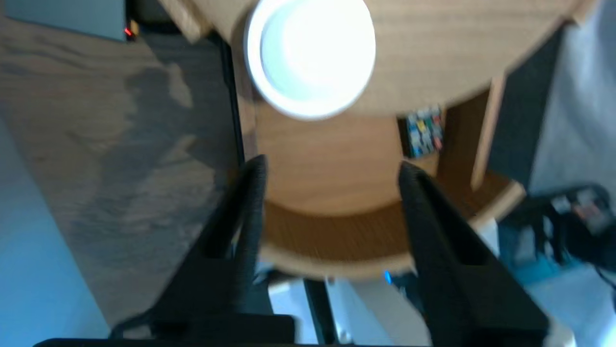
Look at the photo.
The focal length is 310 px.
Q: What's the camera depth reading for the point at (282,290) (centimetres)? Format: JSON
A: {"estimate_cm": 43.6}
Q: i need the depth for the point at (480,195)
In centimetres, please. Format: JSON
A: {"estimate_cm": 37.3}
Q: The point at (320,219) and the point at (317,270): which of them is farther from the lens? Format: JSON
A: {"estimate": "point at (320,219)"}
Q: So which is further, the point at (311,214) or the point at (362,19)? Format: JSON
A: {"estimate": "point at (311,214)"}
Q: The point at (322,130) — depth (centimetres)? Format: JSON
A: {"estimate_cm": 38.9}
